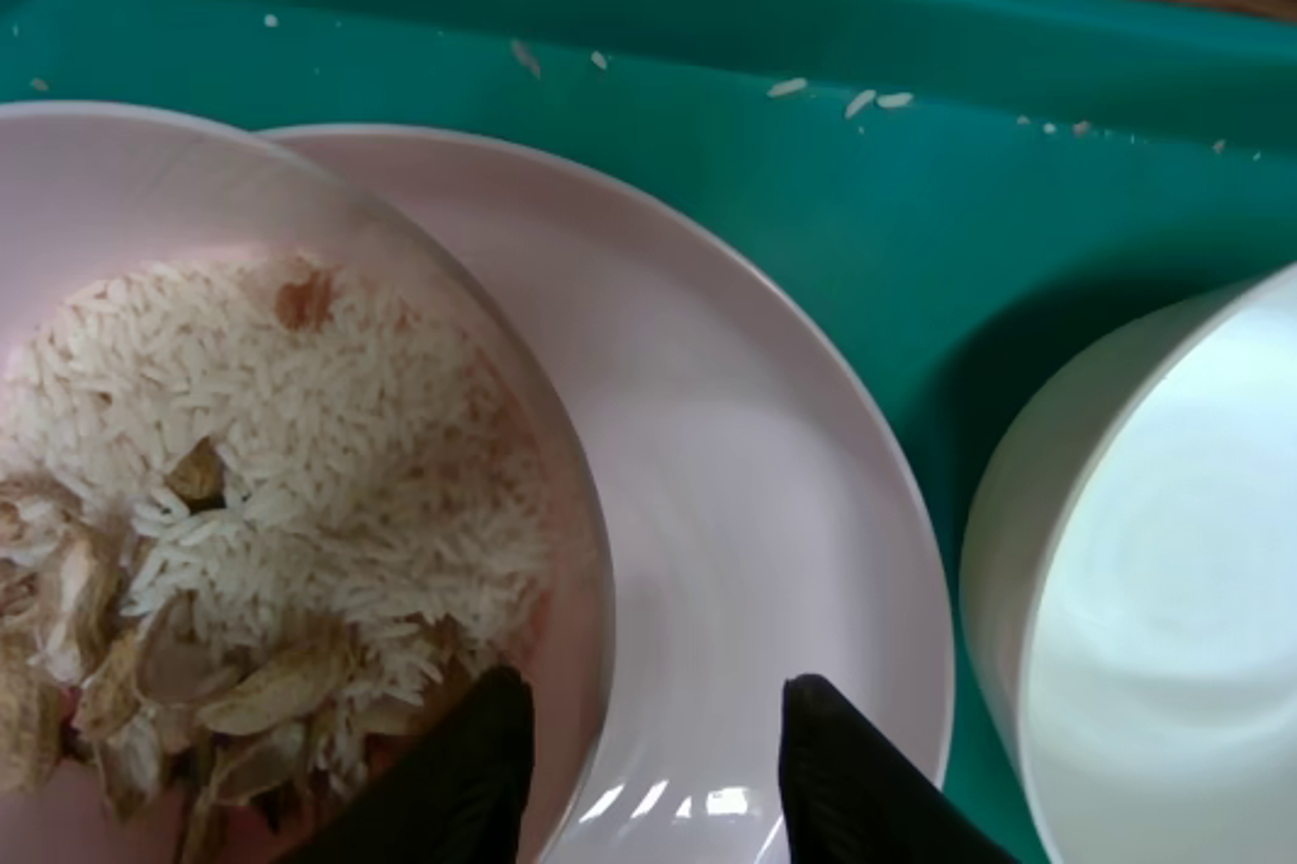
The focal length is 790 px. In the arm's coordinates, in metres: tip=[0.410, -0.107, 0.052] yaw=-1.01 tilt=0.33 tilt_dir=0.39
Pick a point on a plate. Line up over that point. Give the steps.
Plate: at (779, 570)
Going straight down, the gripper lands at: (637, 569)
Offset right in the image: about 0.027 m
Offset up in the image: about 0.000 m
Image right, in the arm's axes = (cos(yaw), sin(yaw)) = (cos(-1.01), sin(-1.01)) = (0.532, -0.847)
Image up, in the arm's axes = (-sin(yaw), cos(yaw)) = (0.847, 0.532)
Move = offset right * image right + offset up * image up = 0.027 * (0.532, -0.847) + 0.000 * (0.847, 0.532) = (0.014, -0.023) m
Goal = tip + move = (0.410, -0.107) + (0.014, -0.023) = (0.424, -0.130) m
Distance to move = sqrt(0.014^2 + (-0.023)^2) = 0.027 m
Lined up already (within 0.02 m)? 0.027 >= 0.02, so no
